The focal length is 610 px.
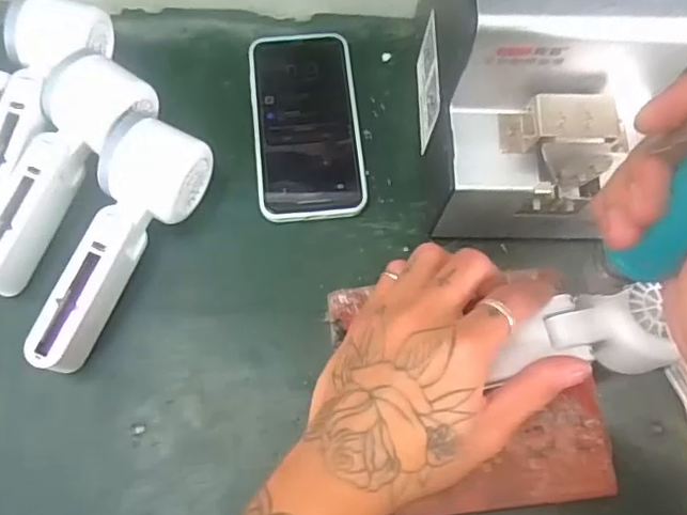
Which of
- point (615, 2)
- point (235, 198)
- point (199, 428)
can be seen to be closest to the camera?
point (615, 2)

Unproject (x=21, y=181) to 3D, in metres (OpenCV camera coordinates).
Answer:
(-0.201, -0.048, 0.374)

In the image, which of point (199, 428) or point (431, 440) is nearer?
point (431, 440)

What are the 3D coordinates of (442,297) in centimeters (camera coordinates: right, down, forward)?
(4.9, 2.0, 30.1)

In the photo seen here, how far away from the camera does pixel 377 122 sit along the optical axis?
1.476 ft

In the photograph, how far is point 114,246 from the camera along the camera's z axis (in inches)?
14.47

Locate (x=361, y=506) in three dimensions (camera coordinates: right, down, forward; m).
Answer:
(0.008, 0.116, 0.284)

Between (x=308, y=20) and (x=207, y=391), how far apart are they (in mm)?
288

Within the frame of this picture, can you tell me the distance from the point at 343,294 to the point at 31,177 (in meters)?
0.209

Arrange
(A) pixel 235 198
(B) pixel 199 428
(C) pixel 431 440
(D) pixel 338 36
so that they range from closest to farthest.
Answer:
(C) pixel 431 440, (B) pixel 199 428, (A) pixel 235 198, (D) pixel 338 36

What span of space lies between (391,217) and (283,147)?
90 millimetres

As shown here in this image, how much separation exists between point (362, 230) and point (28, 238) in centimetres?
21.7

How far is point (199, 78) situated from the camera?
1.457ft

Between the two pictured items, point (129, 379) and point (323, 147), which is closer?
point (129, 379)

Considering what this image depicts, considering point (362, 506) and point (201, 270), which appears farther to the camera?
point (201, 270)

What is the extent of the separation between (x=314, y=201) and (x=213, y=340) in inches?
4.54

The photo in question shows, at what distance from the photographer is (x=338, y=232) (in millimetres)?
419

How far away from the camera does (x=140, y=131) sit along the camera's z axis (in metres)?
0.378

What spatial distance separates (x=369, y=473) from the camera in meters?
0.285

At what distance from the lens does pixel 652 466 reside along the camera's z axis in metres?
0.384

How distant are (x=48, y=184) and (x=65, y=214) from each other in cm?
2.8

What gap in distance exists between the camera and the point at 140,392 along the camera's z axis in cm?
37.6

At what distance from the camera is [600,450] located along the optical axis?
0.340 metres
